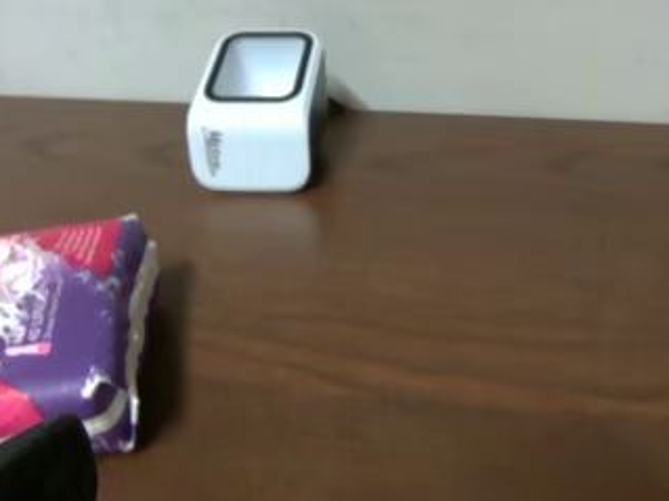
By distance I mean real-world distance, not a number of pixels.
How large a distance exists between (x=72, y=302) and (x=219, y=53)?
0.260 meters

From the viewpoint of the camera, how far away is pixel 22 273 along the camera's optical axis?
1.082 feet

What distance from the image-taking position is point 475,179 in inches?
19.52

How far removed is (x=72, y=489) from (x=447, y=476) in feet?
0.721

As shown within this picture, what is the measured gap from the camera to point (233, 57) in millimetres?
512

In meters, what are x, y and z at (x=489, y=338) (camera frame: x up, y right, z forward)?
(-0.046, 0.082, 0.352)

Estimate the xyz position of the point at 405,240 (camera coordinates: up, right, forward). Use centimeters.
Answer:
(0.7, 4.7, 43.7)

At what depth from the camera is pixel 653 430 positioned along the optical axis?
291 millimetres

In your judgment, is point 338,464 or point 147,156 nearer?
point 338,464

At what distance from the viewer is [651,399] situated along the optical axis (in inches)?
12.05

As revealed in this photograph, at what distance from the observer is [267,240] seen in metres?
0.452

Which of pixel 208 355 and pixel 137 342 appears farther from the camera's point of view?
pixel 208 355

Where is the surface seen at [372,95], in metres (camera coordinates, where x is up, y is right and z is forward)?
(0.139, 0.035, 0.604)

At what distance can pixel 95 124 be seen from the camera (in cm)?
63.3

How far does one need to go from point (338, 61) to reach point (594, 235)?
0.933 feet

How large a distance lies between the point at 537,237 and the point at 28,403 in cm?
29.4

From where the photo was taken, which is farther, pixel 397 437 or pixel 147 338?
pixel 147 338

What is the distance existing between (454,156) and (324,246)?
15.2 centimetres

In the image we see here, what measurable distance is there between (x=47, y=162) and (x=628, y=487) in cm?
49.4

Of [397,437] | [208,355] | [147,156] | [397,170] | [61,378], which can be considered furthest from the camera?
[147,156]

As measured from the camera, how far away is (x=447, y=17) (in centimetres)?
54.6

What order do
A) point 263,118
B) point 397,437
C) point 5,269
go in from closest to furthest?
point 397,437
point 5,269
point 263,118

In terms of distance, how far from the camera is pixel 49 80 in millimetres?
683
